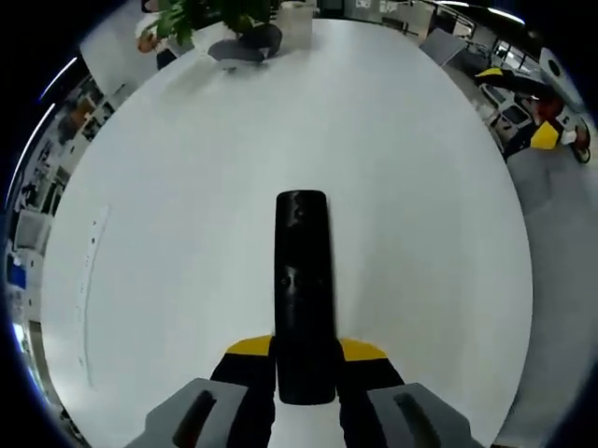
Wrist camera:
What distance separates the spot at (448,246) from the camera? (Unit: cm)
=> 14.2cm
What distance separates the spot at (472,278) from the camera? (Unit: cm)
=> 13.1cm
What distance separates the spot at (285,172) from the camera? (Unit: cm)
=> 17.0cm
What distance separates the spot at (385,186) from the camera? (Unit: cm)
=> 16.3cm
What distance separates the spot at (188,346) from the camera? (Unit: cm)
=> 12.2cm
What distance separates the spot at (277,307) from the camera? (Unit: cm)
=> 11.5cm
